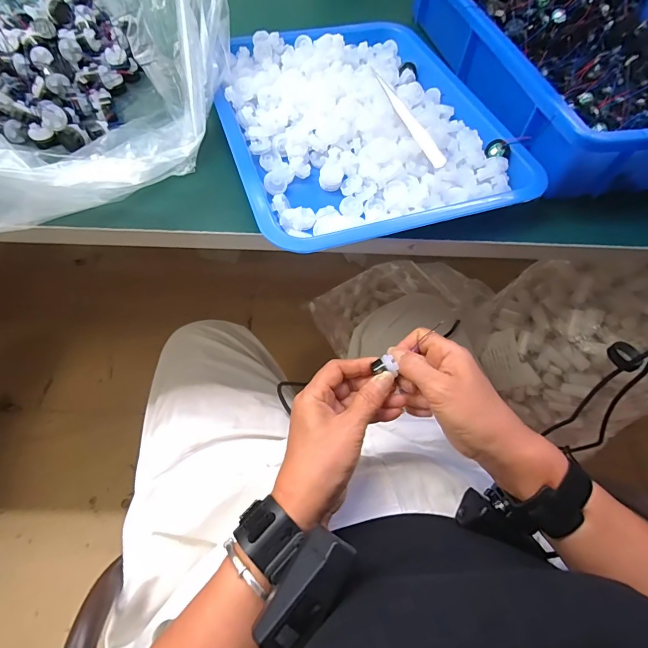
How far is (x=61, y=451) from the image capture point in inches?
36.59

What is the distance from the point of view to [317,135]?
0.374 m

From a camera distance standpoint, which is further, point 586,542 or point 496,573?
point 586,542

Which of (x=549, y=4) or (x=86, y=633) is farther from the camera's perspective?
(x=549, y=4)

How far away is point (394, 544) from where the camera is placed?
29.9 centimetres

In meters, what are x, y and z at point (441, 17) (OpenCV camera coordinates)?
(0.145, -0.378, 0.473)

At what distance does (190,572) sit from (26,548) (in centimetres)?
75.2

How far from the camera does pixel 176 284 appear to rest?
116.7 centimetres

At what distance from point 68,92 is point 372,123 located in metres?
0.306

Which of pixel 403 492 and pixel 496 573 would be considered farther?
pixel 403 492

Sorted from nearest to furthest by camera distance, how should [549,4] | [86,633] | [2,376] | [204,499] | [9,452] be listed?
1. [86,633]
2. [204,499]
3. [549,4]
4. [9,452]
5. [2,376]

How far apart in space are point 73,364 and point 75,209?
0.920 metres

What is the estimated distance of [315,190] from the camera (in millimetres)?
362

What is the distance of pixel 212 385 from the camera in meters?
0.502

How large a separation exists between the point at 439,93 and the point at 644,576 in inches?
18.04

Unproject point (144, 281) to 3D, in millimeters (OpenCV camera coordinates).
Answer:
(-555, -133, 1201)

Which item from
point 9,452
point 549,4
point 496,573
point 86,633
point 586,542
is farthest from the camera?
point 9,452

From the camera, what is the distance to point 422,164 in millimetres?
354

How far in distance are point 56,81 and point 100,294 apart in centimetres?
97.1

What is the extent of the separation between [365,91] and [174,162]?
217 millimetres

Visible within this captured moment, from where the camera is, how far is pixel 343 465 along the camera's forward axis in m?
0.286

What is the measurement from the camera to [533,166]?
13.71 inches

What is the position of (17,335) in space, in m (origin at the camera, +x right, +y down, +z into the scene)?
(-0.907, 0.034, 1.151)
